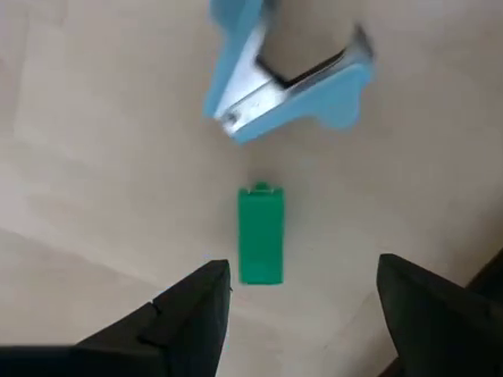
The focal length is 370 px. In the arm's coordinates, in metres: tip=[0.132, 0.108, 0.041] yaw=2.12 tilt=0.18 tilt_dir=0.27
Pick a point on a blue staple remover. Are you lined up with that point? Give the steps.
Blue staple remover: at (257, 101)
Going straight down, the gripper lands at: (299, 193)
Offset right in the picture ~ -0.016 m
Offset up in the picture ~ 0.041 m
Picture right, in the arm's axes = (cos(yaw), sin(yaw)) = (cos(2.12), sin(2.12)) = (-0.522, 0.853)
Picture up, in the arm's axes = (-sin(yaw), cos(yaw)) = (-0.853, -0.522)
Move = offset right * picture right + offset up * picture up = -0.016 * (-0.522, 0.853) + 0.041 * (-0.853, -0.522) = (-0.027, -0.035) m
Goal = tip + move = (0.132, 0.108) + (-0.027, -0.035) = (0.105, 0.073) m
Distance to move = sqrt((-0.027)**2 + (-0.035)**2) = 0.044 m
Lined up (within 0.02 m)? 0.044 >= 0.02, so no
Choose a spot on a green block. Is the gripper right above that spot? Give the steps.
Green block: at (259, 199)
Going straight down, the gripper lands at: (299, 193)
Offset right in the picture ~ -0.015 m
Offset up in the picture ~ 0.004 m
Picture right, in the arm's axes = (cos(yaw), sin(yaw)) = (cos(2.12), sin(2.12)) = (-0.522, 0.853)
Picture up, in the arm's axes = (-sin(yaw), cos(yaw)) = (-0.853, -0.522)
Move = offset right * picture right + offset up * picture up = -0.015 * (-0.522, 0.853) + 0.004 * (-0.853, -0.522) = (0.004, -0.015) m
Goal = tip + move = (0.132, 0.108) + (0.004, -0.015) = (0.136, 0.093) m
Distance to move = sqrt(0.004**2 + (-0.015)**2) = 0.016 m
Lined up (within 0.02 m)? 0.016 < 0.02, so yes
